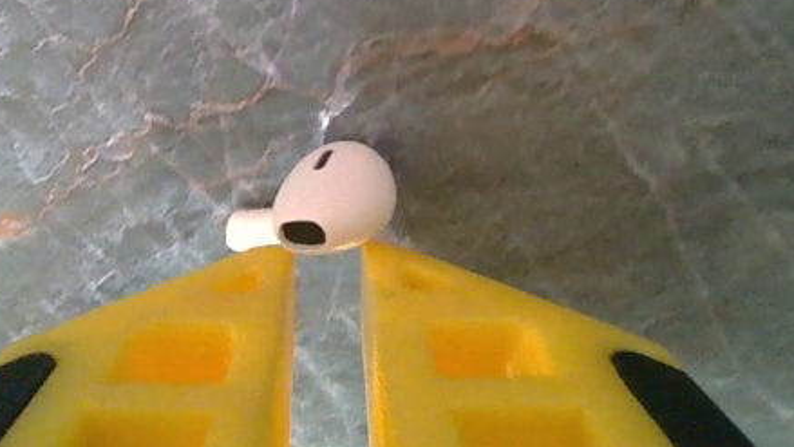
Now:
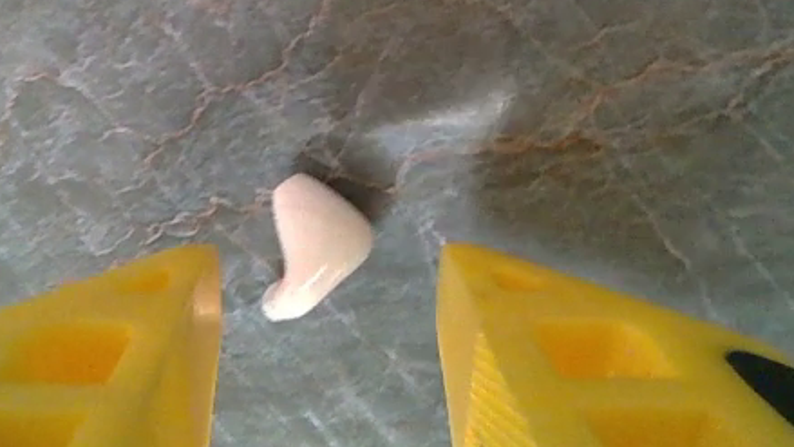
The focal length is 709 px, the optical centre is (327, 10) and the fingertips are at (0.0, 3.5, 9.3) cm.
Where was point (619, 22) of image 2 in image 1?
out of view
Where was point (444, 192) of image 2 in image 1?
[385, 102]
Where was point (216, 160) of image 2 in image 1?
[150, 69]
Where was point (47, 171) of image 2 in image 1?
out of view
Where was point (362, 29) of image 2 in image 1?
out of view
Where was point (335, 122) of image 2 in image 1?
[270, 20]
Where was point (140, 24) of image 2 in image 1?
out of view
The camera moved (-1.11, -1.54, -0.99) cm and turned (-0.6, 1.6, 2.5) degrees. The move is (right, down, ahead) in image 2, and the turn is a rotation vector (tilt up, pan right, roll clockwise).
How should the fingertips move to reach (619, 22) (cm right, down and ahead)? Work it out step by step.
Match in image 1: out of view, so can't triangulate
Depth ≈ 8.0 cm
Right of the camera = (x - centre x) × depth / focal length = (619 - 327) × 8.0 / 709 = 3.3 cm
Down from the camera = (y - centre y) × depth / focal length = (22 - 10) × 8.0 / 709 = 0.1 cm
Offset = (right, down, depth) - fingertips = (3.3, 0.1, 8.0) - (0.0, 3.5, 9.3) = (3.3, -3.4, -1.3) cm
Between the fingers? no
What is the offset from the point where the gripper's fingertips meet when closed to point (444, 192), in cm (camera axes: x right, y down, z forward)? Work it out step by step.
Match in image 1: (385, 102)
Lens distortion: small
With the camera's turn undone = (385, 102) rotated by (0.6, -1.6, -2.5) degrees = (369, 92)
Parallax in y = 92 - 192 = -100 px
Pixels from centre = 92 - 10 = 82 px
Depth = (focal length × move down - pixels from centre × move ahead) / parallax = (709 × (-1.54) - 82 × (-0.99)) / (-100) = (-1091.86 - (-81.18)) / (-100) = -1010.68 / (-100) = 10.1 cm
Right of the camera = (x - centre x) × depth / focal length = (444 - 327) × 10.1 / 709 = 1.7 cm
Down from the camera = (y - centre y) × depth / focal length = (192 - 10) × 10.1 / 709 = 2.6 cm
Offset = (right, down, depth) - fingertips = (1.7, 2.6, 10.1) - (0.0, 3.5, 9.3) = (1.7, -0.9, 0.8) cm
Between the fingers? maybe
